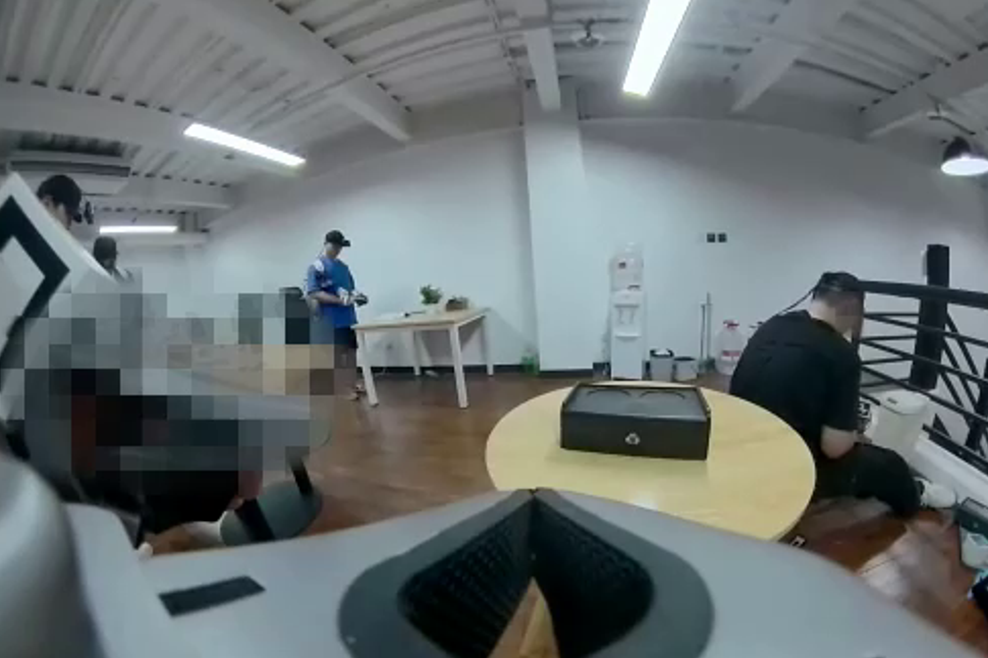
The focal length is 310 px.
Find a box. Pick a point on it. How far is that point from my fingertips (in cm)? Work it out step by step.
Where the fingertips would meet: pixel (509, 489), depth ≈ 10.7 cm
Box: pixel (632, 418), depth ≈ 47.7 cm
Ahead = object depth − fingertip depth = 47.7 − 10.7 = 37.0 cm
Right of the fingertips ≈ 17.6 cm
Down from the fingertips ≈ 6.6 cm
Distance = √(ahead² + right² + down²) = √(37.0² + 17.6² + 6.6²) = 41.5 cm
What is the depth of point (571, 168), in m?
2.708
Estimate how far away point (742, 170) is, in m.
2.531
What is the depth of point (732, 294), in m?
2.814
